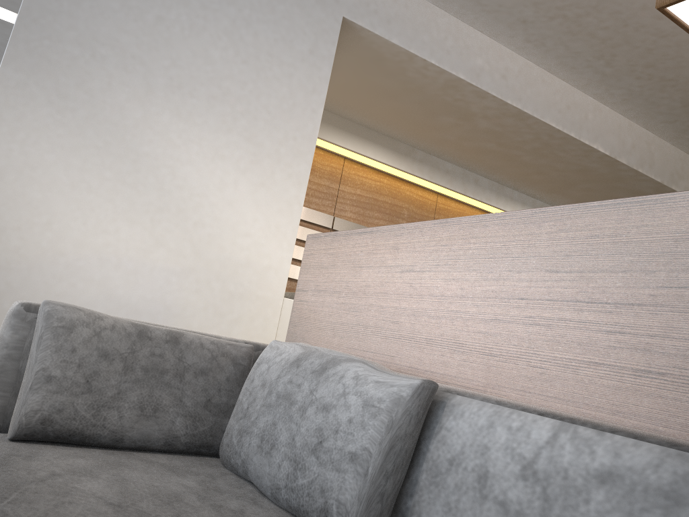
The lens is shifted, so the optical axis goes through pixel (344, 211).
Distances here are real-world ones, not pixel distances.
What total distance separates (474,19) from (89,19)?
197 centimetres

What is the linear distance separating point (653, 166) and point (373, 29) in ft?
7.92

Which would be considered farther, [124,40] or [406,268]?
[124,40]

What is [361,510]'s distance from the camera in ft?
3.18

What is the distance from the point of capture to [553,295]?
3.69ft

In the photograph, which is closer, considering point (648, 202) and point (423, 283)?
point (648, 202)

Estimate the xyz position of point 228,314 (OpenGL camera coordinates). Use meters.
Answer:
(-0.47, -0.42, -2.42)

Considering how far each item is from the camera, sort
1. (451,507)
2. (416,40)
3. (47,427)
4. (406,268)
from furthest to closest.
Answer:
(416,40) → (406,268) → (47,427) → (451,507)

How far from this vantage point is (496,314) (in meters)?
1.23

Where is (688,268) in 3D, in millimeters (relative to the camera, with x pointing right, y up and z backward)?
(535, -89, -925)

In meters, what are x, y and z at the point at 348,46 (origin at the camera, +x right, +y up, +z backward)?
(0.02, 0.87, -3.13)

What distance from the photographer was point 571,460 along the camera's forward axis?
32.4 inches

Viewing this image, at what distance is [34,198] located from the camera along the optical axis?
2.08 meters

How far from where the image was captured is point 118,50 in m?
2.28

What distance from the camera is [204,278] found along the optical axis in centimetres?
238

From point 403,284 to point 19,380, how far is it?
0.94 m

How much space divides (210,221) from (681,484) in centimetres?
197

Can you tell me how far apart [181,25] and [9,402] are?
5.23 feet

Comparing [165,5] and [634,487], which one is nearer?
[634,487]

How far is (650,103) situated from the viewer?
3772 millimetres

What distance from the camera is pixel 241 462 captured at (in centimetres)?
128

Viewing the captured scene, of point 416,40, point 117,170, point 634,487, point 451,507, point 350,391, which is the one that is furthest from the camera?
point 416,40

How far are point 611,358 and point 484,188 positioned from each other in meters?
3.88
